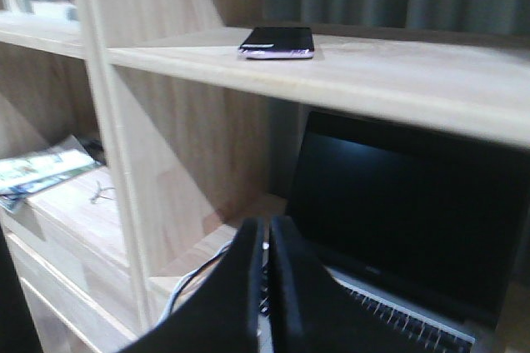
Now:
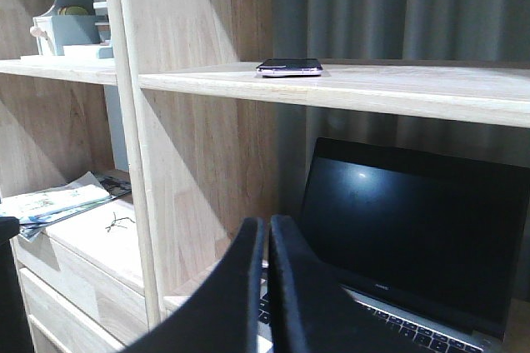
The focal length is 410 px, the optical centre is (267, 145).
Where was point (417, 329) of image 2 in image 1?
[408, 318]
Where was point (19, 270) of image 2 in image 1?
[7, 235]
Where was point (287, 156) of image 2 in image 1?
[279, 125]
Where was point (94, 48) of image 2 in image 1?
[63, 7]
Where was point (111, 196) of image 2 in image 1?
[96, 162]
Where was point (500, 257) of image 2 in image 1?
[498, 246]
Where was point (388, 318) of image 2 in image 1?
[378, 305]
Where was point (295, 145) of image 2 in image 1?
[287, 113]
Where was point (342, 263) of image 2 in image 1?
[333, 243]
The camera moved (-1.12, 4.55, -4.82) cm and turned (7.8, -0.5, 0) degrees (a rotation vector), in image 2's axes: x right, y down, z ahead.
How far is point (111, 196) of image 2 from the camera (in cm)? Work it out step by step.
Match in image 1: (96, 162)
Lens distortion: small
Without the rotation = (96, 162) rotated by (-7.8, 0.5, 0) degrees = (98, 218)
Shift in y = 218 − 196 = 22 px
Pixels from centre = 218 − 145 = 73 px
Depth = (focal length × move down − pixels from centre × move ahead) ÷ shift = (410 × 4.55 − 73 × (-4.82)) ÷ 22 = (1865.5 − (-351.86)) ÷ 22 = 2217.36 ÷ 22 = 100.8 cm
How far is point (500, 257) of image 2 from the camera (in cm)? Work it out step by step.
Match in image 1: (498, 246)
Lens distortion: small
Without the rotation = (498, 246) rotated by (-7.8, 0.5, 0) degrees = (513, 308)
Shift in y = 308 − 257 = 51 px
Pixels from centre = 308 − 145 = 163 px
Depth = (focal length × move down − pixels from centre × move ahead) ÷ shift = (410 × 4.55 − 163 × (-4.82)) ÷ 51 = (1865.5 − (-785.66)) ÷ 51 = 2651.16 ÷ 51 = 52.0 cm
